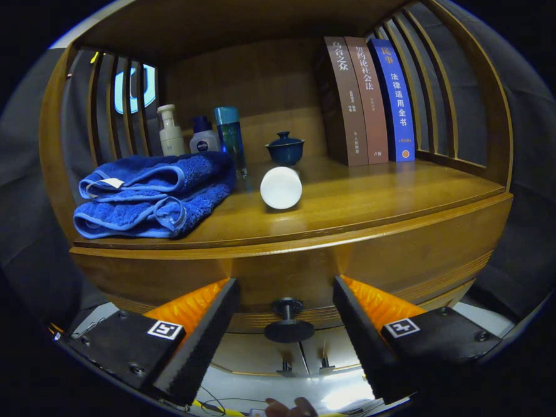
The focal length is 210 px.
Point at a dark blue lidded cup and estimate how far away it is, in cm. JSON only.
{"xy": [285, 148], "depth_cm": 33.7}
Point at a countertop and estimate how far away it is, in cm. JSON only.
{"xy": [380, 198], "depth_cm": 17.4}
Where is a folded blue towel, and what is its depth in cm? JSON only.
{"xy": [152, 195], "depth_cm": 15.5}
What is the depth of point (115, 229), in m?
0.144
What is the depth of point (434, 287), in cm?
14.2
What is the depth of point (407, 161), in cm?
29.9
